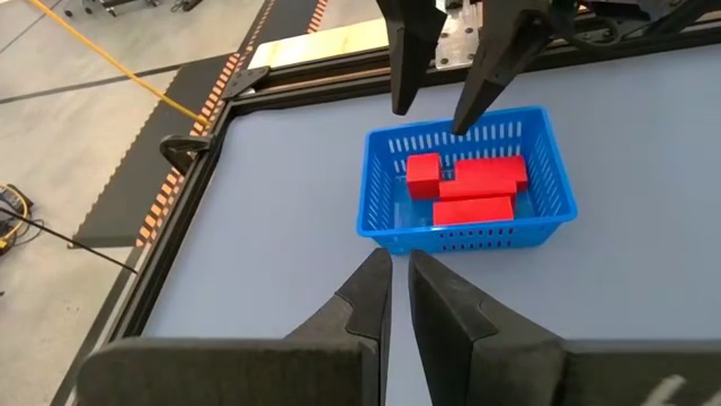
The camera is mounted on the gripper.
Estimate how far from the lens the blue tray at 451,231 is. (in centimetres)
26.8 centimetres.

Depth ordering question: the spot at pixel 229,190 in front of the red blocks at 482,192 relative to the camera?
No.

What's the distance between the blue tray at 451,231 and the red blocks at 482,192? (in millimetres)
63 millimetres.

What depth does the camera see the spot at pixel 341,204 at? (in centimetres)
37.2 centimetres.

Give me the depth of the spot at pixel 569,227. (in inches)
11.6 inches.

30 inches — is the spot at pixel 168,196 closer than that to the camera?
No.

